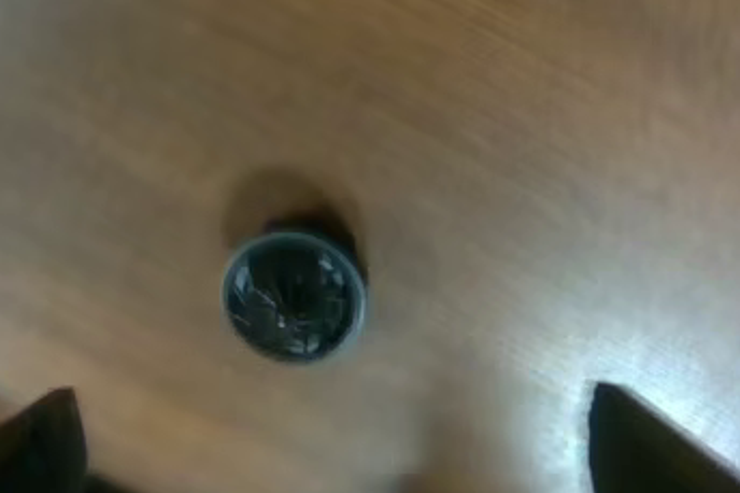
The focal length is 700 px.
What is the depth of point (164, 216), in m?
0.270
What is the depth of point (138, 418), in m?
0.300
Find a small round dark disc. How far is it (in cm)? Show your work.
Position in the image: (295, 296)
Opposite edges: (232, 326), (355, 264)
Size in pixels = sqrt((355 - 232)**2 + (326 - 264)**2) = 138 px
True size ~ 5.0 cm
Depth = focal length * true size / size in pixels = 700 * 5.0 / 138 = 25.4 cm
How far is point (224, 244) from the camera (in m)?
0.270
